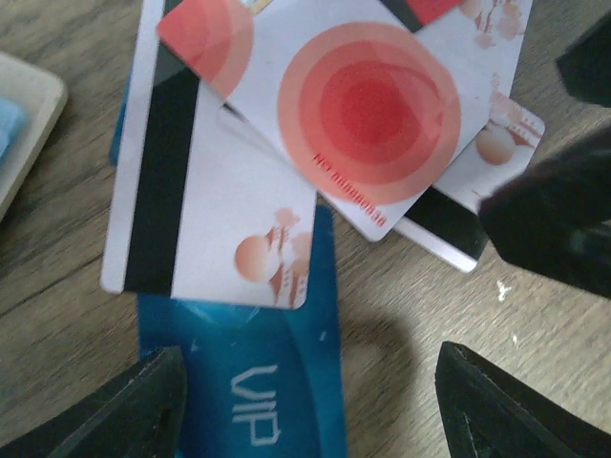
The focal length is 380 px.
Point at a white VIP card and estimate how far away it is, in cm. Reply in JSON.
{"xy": [211, 223], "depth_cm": 10.2}
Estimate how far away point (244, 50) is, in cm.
10.5
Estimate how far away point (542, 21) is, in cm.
11.9
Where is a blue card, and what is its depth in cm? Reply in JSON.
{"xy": [265, 396], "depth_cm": 10.1}
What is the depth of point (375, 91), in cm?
10.9
